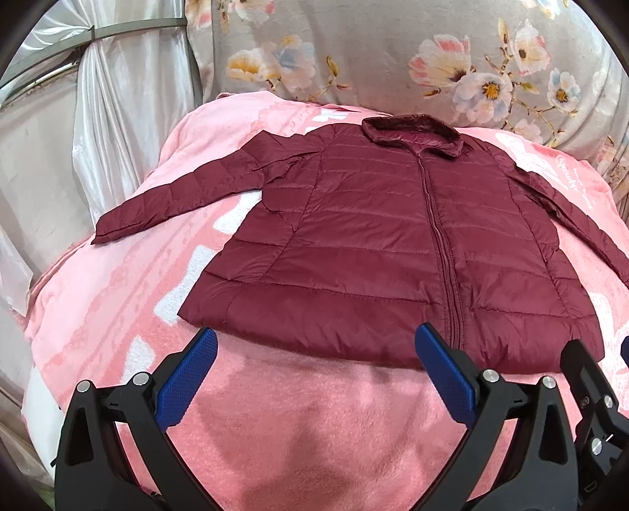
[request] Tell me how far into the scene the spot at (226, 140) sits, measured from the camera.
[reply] 50.9 centimetres
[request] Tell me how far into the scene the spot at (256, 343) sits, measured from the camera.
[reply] 20.0 centimetres
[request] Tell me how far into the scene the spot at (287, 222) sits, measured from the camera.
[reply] 29.4 centimetres
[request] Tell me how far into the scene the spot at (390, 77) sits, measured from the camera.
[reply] 51.1 centimetres
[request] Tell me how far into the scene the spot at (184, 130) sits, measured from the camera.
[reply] 53.2 centimetres
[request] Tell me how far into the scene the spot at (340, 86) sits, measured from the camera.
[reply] 59.0 centimetres
